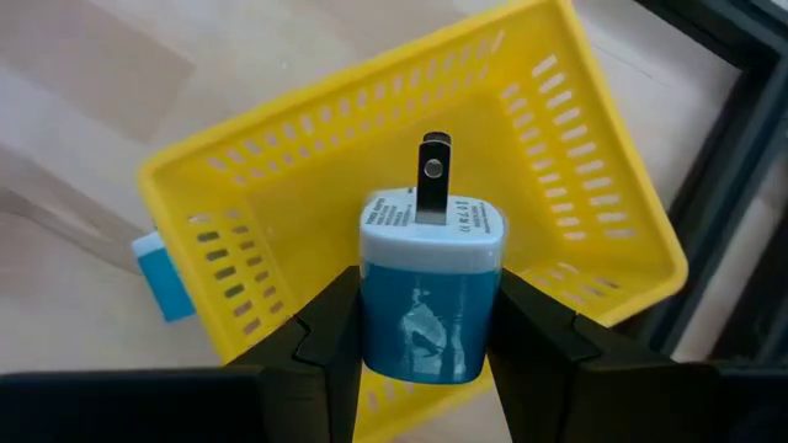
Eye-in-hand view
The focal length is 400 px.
Should the camera swing right or left to carry the yellow tray at (x=255, y=190) away from the centre of the view?
(A) left
(B) right
B

Which side edge of the image, left or right, would the yellow tray at (x=255, y=190) reach first if pushed sideways along the shortest route out?
(A) right
(B) left
B

